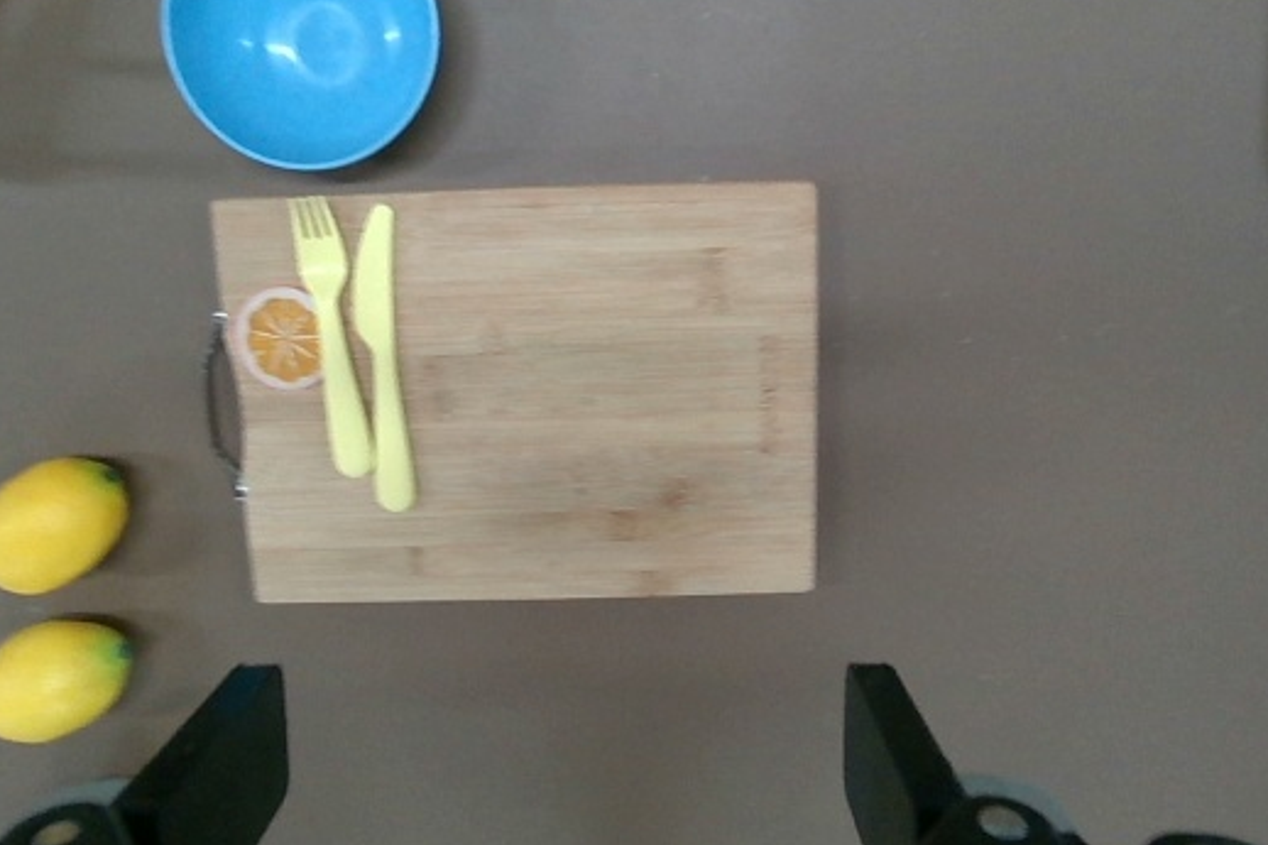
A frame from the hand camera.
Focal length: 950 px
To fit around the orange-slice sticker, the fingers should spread 4.6 centimetres.
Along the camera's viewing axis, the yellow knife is 51.3 centimetres out.
